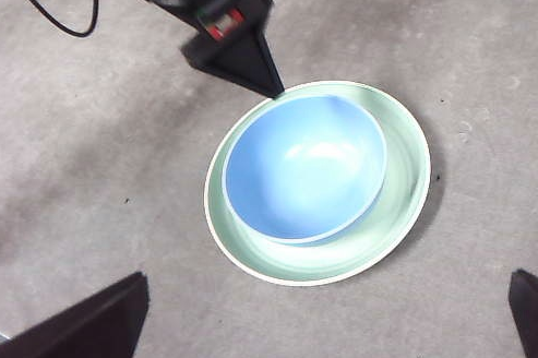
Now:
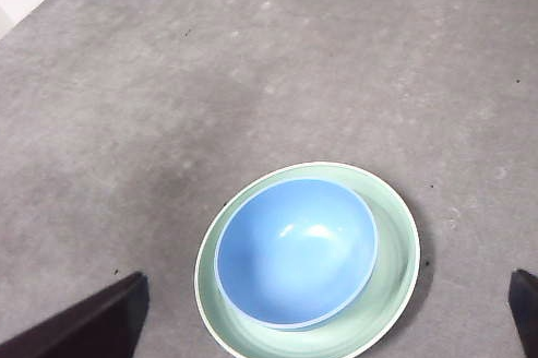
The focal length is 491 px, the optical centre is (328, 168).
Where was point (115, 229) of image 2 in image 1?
[122, 159]
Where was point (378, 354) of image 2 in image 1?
[389, 266]
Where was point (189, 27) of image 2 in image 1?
out of view
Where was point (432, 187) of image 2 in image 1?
[443, 101]
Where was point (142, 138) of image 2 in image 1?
[141, 67]
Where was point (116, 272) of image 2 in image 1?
[126, 201]
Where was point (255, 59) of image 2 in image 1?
out of view
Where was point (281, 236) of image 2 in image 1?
[288, 156]
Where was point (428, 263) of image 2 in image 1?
[439, 177]
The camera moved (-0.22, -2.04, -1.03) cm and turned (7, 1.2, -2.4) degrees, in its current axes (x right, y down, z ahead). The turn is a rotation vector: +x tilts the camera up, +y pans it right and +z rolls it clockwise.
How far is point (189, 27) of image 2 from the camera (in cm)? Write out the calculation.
Same point in image 1: out of view, so can't triangulate
Depth by eye ~ 71.8 cm
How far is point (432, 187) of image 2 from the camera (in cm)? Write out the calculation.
Same point in image 1: (443, 101)
Lens distortion: small
With the camera's turn undone = (443, 101) rotated by (-7, -1.2, 2.4) degrees = (433, 166)
Shift in y = 166 - 187 = -21 px
Pixels from centre = 166 - 168 = -2 px
Depth = (focal length * move down - pixels from centre * move ahead) / shift = (491 * (-2.04) - (-2) * (-1.03)) / (-21) = (-1001.64 - 2.06) / (-21) = -1003.7 / (-21) = 47.8 cm
